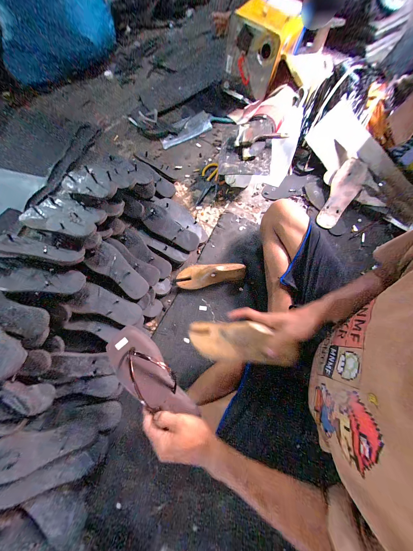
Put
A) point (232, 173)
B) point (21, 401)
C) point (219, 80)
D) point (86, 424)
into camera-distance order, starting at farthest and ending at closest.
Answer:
1. point (219, 80)
2. point (232, 173)
3. point (86, 424)
4. point (21, 401)

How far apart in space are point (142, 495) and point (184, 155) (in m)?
1.175

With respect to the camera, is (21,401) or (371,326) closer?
(371,326)

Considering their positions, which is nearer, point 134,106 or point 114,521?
point 114,521

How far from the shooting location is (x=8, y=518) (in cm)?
39.0

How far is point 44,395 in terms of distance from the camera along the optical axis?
45.5 centimetres

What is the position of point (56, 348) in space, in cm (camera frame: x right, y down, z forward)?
(-40.9, 19.8, 48.1)

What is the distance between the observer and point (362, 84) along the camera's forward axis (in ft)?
2.103

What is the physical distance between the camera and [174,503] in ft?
1.562

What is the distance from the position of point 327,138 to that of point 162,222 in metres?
0.672

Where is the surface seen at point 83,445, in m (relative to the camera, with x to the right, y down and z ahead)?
(-0.324, 0.446, 0.464)

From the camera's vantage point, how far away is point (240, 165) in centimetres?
61.1

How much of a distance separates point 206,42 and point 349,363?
46.36 inches

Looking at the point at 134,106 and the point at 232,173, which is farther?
the point at 134,106

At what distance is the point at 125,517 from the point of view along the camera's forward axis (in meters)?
0.449

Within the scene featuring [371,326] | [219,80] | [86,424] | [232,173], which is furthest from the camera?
[219,80]

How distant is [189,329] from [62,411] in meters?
0.411

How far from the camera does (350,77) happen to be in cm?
62.0

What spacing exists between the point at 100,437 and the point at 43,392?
0.195 meters

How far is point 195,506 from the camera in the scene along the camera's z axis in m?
0.474

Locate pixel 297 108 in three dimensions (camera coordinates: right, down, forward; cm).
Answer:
(33.8, -62.0, 65.7)

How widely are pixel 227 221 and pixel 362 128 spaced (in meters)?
0.596

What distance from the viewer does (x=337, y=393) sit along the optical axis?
0.267 metres
